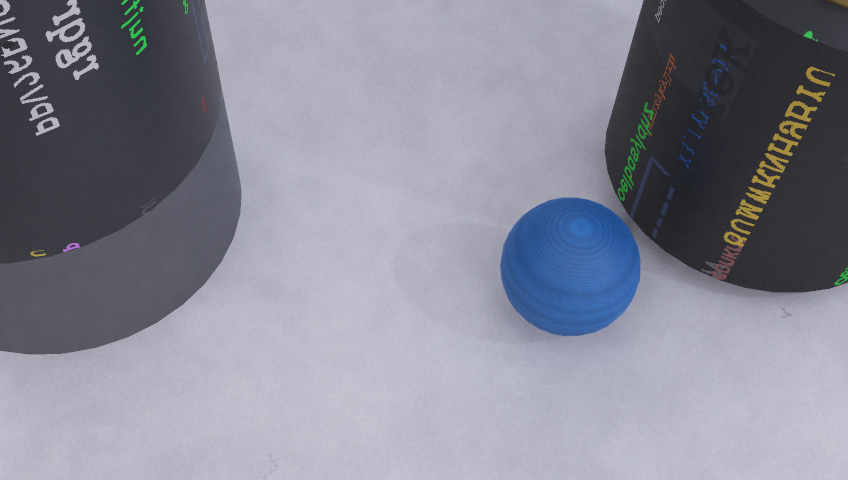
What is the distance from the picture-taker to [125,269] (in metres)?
0.218

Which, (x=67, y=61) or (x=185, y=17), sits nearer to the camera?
(x=67, y=61)

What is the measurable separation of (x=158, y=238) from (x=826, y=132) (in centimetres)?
14.4

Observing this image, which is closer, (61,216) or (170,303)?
(61,216)

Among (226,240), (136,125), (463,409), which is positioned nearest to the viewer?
(136,125)

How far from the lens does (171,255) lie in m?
0.227

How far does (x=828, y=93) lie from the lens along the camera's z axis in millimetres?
189

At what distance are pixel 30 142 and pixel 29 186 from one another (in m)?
0.012

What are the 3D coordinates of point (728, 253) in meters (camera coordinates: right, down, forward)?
(0.074, 0.003, 0.236)

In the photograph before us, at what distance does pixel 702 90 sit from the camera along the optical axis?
20.8 centimetres

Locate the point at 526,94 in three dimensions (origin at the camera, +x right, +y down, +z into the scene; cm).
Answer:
(3.0, -4.3, 28.7)

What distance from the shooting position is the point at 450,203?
26.4cm

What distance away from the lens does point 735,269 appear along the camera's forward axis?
240 millimetres

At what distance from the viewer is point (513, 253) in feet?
0.741

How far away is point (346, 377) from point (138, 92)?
8.5cm

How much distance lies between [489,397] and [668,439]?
0.043m

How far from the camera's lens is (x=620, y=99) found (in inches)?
9.84

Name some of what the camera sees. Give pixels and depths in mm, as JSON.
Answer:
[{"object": "ball", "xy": [570, 266], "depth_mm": 217}]
